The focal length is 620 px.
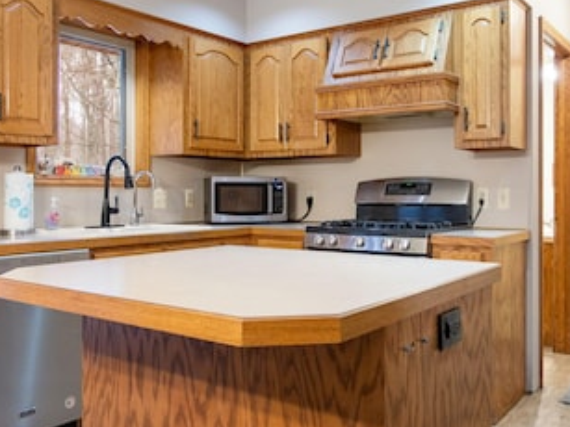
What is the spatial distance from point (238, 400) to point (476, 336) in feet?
2.22

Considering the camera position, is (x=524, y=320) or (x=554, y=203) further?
(x=554, y=203)

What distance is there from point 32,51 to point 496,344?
265 centimetres

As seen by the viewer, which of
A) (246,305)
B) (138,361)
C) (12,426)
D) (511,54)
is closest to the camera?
(246,305)

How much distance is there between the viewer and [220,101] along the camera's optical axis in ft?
13.4

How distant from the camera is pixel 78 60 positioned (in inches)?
144

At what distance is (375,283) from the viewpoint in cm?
134

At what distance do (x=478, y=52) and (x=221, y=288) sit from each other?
2519mm

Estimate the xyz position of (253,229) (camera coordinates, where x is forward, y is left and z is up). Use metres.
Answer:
(3.73, 0.18, -0.09)

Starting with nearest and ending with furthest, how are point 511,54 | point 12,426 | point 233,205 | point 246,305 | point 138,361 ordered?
point 246,305, point 138,361, point 12,426, point 511,54, point 233,205

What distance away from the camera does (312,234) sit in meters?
3.44

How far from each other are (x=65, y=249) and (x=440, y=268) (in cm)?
179

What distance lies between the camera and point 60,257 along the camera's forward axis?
2.70 meters

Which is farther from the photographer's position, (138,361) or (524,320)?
(524,320)

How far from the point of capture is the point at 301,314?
100 centimetres

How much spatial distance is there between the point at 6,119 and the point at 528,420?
2871mm

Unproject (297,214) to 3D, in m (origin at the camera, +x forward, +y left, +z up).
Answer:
(4.37, -0.09, 0.00)

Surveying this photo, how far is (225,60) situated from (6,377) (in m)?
2.42

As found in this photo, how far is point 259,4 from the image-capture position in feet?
14.0

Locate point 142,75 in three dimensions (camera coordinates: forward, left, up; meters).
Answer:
(4.00, 0.91, 0.89)

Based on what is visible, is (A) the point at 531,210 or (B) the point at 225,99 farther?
(B) the point at 225,99

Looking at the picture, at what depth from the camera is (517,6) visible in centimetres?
325

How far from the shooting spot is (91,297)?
4.02ft
